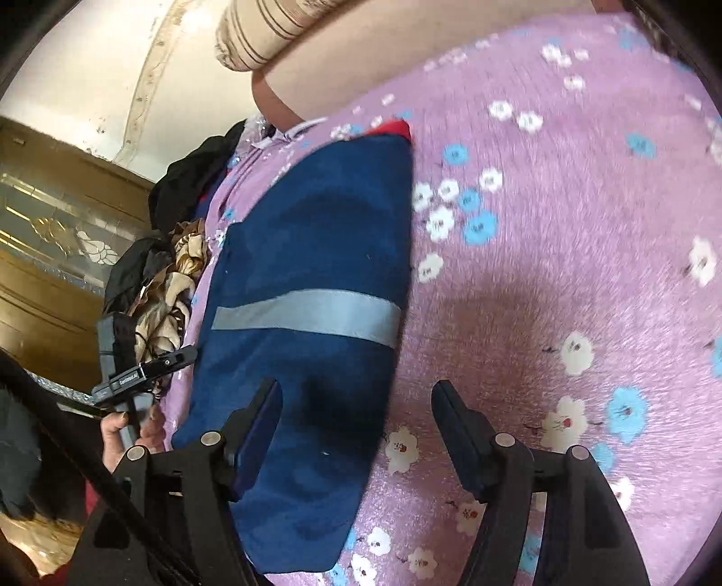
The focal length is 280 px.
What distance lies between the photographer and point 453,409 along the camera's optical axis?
9.0cm

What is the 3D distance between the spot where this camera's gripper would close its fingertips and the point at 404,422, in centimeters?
4.3

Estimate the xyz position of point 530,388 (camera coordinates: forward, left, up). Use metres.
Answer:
(0.111, -0.084, -0.038)

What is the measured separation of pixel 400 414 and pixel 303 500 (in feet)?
0.262

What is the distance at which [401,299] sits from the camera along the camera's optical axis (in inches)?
6.85

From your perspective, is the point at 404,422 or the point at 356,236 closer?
the point at 404,422

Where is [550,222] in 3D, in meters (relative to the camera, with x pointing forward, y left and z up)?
(0.126, -0.112, 0.051)

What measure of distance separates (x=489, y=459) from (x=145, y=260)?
2.388 ft

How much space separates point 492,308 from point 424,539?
134mm

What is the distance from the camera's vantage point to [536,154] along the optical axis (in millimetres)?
139

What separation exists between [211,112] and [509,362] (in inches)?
44.58

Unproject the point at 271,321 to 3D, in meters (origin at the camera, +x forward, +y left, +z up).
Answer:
(0.189, 0.060, -0.008)

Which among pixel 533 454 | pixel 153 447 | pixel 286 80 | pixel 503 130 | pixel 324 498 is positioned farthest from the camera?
pixel 286 80

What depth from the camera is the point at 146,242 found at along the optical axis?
0.539m

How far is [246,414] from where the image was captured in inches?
3.40

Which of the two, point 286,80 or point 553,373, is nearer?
point 553,373

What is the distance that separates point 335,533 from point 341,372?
109 millimetres

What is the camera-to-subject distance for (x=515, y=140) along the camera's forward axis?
15.3 cm

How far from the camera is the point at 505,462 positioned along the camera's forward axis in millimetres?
61

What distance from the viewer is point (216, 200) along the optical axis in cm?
57.1

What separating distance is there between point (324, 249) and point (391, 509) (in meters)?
0.171

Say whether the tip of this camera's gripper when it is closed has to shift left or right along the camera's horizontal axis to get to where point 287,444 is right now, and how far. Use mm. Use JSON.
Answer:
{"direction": "left", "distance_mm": 41}

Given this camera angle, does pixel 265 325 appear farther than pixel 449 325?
Yes

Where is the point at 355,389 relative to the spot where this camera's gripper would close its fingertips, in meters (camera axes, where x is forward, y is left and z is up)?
(0.022, 0.002, -0.008)

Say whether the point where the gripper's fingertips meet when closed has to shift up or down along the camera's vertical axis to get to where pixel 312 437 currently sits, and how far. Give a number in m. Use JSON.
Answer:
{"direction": "down", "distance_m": 0.036}

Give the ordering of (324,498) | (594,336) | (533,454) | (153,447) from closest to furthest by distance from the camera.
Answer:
1. (533,454)
2. (594,336)
3. (324,498)
4. (153,447)

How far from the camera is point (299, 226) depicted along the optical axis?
20.2 centimetres
